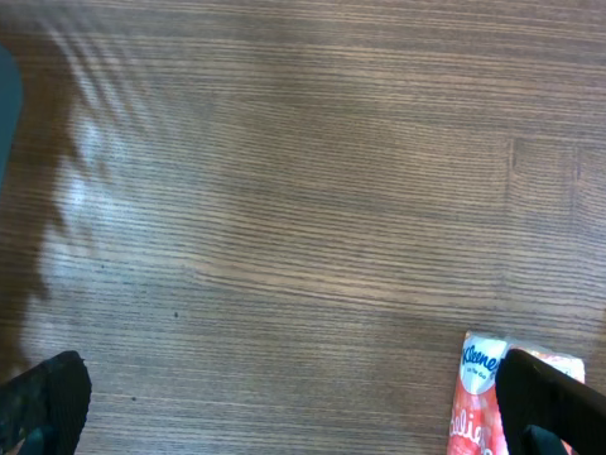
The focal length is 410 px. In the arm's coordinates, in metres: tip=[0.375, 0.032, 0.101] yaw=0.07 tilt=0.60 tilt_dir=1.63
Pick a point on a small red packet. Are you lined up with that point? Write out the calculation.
Small red packet: pixel (475, 429)
Spot straight below the gripper: (292, 328)
Offset right in the picture ≈ 0.078 m
Offset up in the picture ≈ -0.039 m
Picture right, in the arm's axes = (cos(yaw), sin(yaw)) = (cos(0.07), sin(0.07)) = (0.998, 0.070)
Picture up, in the arm's axes = (-sin(yaw), cos(yaw)) = (-0.070, 0.998)
Move = offset right × picture right + offset up × picture up = 0.078 × (0.998, 0.070) + (-0.039) × (-0.070, 0.998) = (0.081, -0.033) m
New position = tip + move = (0.375, 0.032) + (0.081, -0.033) = (0.456, -0.001) m
Distance to move = √(0.081² + (-0.033)²) = 0.087 m
Lined up (within 0.02 m)? 0.087 ≥ 0.02, so no
